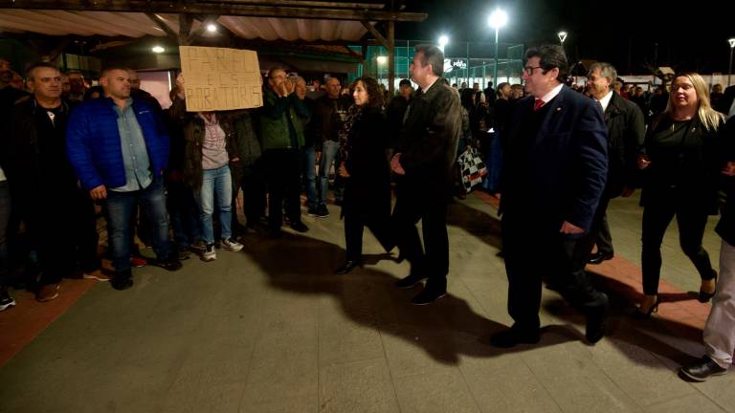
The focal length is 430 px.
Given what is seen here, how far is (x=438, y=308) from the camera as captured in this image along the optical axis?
3.66 m

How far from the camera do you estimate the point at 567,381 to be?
8.70ft

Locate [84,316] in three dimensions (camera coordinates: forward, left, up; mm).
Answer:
(3611, 2374, -928)

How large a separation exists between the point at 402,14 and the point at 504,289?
399cm

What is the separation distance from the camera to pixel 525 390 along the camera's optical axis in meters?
2.58

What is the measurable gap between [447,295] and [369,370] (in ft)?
4.38

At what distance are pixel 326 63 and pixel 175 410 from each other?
16.8m

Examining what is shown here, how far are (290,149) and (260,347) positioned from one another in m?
3.02

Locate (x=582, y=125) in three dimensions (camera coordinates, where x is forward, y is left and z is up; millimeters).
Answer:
(2490, -1244, 468)

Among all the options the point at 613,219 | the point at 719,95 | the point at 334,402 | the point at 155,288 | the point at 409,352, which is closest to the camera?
the point at 334,402

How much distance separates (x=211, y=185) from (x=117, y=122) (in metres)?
1.13

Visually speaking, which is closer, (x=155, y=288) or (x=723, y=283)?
(x=723, y=283)

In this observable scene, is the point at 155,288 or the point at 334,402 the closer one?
the point at 334,402

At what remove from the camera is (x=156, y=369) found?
2.85 metres

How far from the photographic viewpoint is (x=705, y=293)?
367 cm

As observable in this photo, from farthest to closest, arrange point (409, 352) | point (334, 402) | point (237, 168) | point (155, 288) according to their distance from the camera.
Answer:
point (237, 168), point (155, 288), point (409, 352), point (334, 402)

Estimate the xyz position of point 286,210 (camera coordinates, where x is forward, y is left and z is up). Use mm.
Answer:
(6066, 1140, -61)

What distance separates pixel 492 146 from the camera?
801 centimetres

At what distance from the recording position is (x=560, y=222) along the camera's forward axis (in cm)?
265

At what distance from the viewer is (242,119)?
16.6 ft

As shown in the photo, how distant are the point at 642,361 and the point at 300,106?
14.6 ft

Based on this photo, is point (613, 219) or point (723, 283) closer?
point (723, 283)

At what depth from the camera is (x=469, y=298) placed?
383 cm
